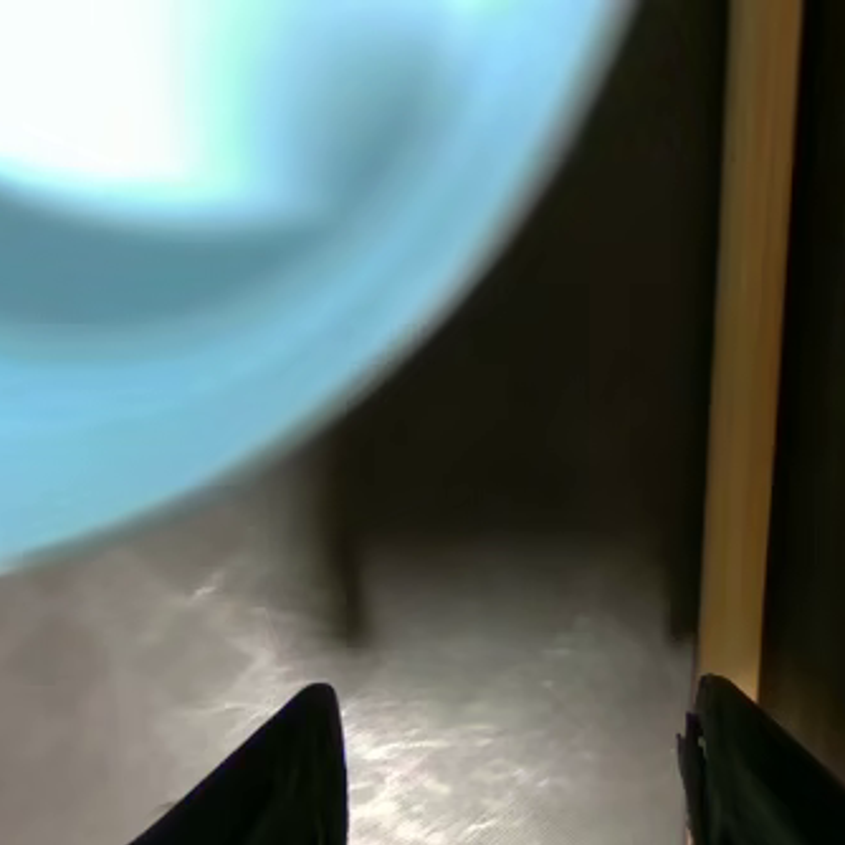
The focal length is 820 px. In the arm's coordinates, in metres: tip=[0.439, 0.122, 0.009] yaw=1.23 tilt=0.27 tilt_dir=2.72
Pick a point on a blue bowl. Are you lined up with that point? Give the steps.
Blue bowl: at (94, 226)
Where the gripper would land: (497, 685)
Offset right in the image ≈ -0.051 m
Offset up in the image ≈ 0.061 m
Image right, in the arm's axes = (cos(yaw), sin(yaw)) = (cos(1.23), sin(1.23)) = (0.334, 0.942)
Image up, in the arm's axes = (-sin(yaw), cos(yaw)) = (-0.942, 0.334)
Move = offset right * image right + offset up * image up = -0.051 * (0.334, 0.942) + 0.061 * (-0.942, 0.334) = (-0.074, -0.028) m
New position = tip + move = (0.439, 0.122) + (-0.074, -0.028) = (0.365, 0.094) m
Distance to move = sqrt((-0.074)^2 + (-0.028)^2) = 0.079 m
Lined up (within 0.02 m)? 0.079 >= 0.02, so no
